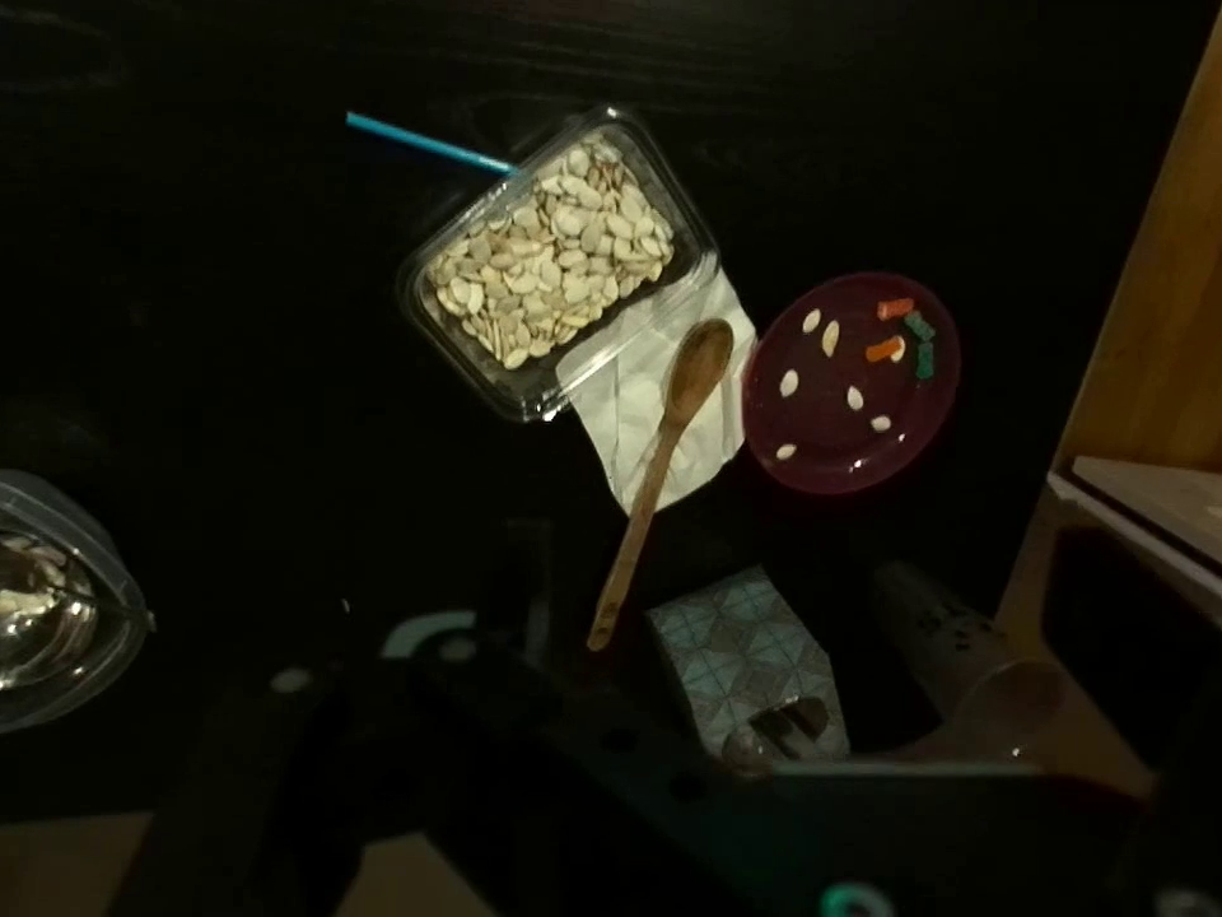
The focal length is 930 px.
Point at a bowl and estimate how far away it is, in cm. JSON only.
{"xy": [56, 516], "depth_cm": 54.9}
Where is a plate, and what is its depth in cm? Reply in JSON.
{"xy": [820, 447], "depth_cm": 77.8}
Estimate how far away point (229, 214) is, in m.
0.58
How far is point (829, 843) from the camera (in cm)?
7.5
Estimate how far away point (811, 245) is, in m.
0.69
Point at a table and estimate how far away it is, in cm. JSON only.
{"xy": [241, 320], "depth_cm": 60.7}
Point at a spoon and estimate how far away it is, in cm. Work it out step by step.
Location: (661, 461)
Edges: (594, 614), (720, 319)
Size in the image = sqrt((720 - 594)**2 + (614 - 319)**2) = 321 px
True size ~ 26.3 cm
Distance = focal length * true size / size in the image = 930 * 26.3 / 321 = 76.2 cm
